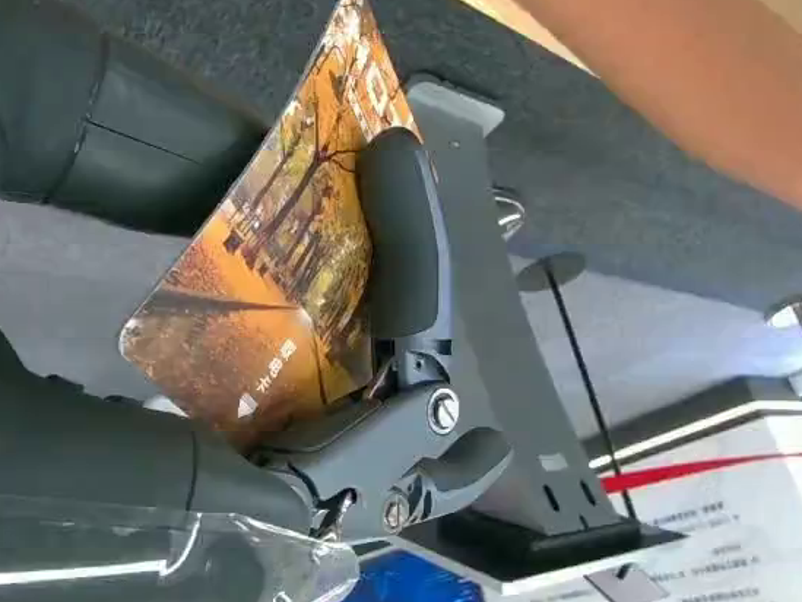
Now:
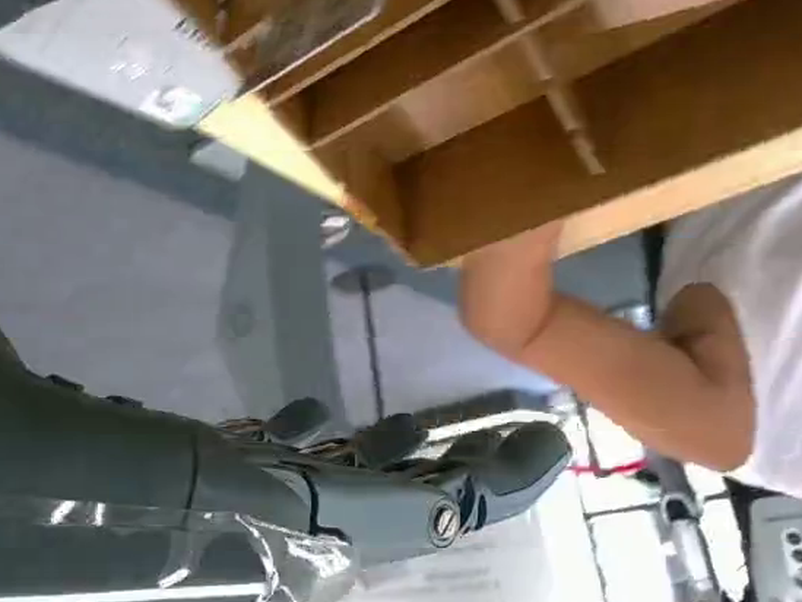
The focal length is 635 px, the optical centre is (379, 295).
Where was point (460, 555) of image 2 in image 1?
[721, 575]
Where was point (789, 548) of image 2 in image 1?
out of view
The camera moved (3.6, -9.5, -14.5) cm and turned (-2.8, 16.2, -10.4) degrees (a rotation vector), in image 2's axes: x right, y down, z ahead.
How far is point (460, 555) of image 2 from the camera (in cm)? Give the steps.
Match in image 1: (721, 575)
Lens distortion: small
Without the rotation = (721, 575) rotated by (2.8, -16.2, 10.4) degrees = (466, 551)
Shift in x = 466 - 460 = 6 px, too small to triangulate
Depth ≈ 605.9 cm
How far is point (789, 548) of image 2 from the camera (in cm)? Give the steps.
Match in image 1: out of view, so can't triangulate
Depth ≈ 160.7 cm
